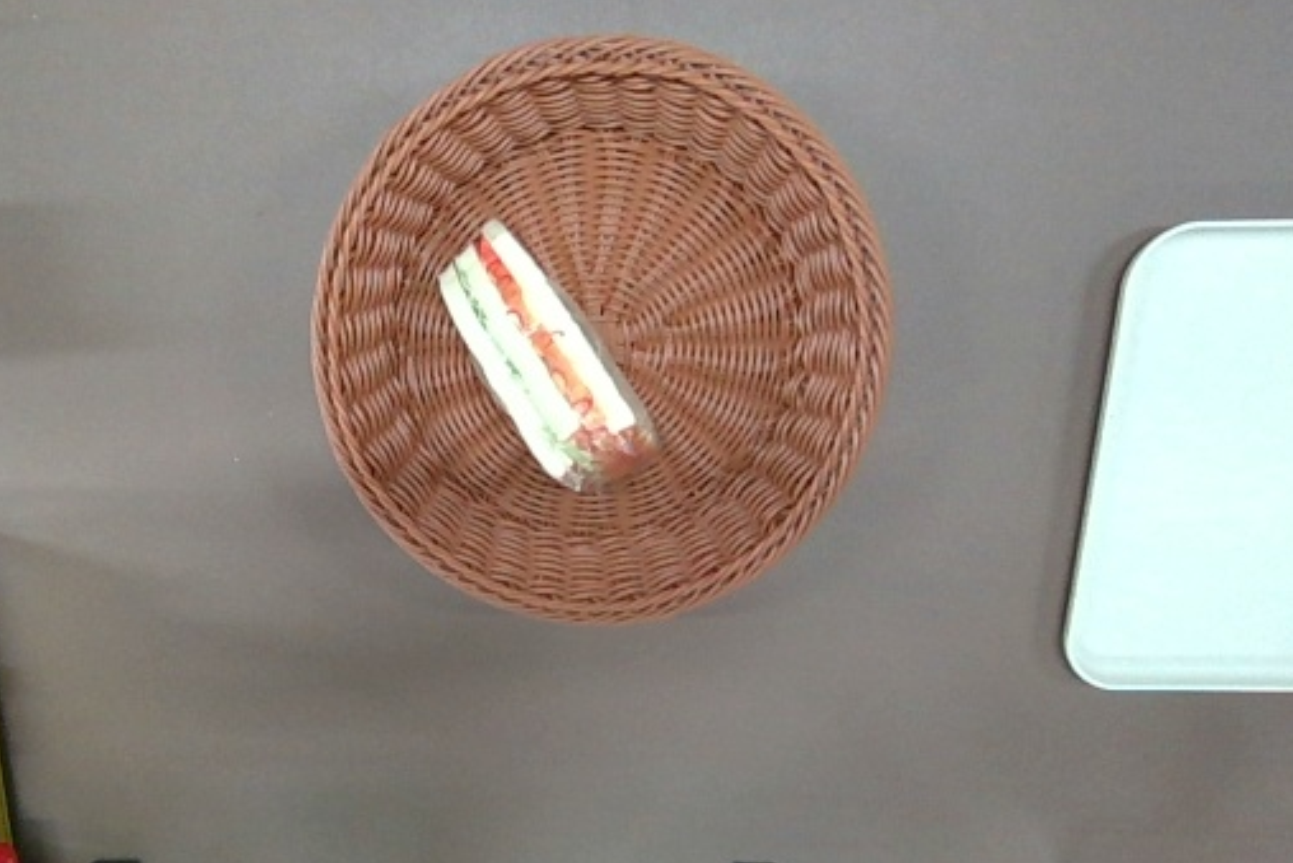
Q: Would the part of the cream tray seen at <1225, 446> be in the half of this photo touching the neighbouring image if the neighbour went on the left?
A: no
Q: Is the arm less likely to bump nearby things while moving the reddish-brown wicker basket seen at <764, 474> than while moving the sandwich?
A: no
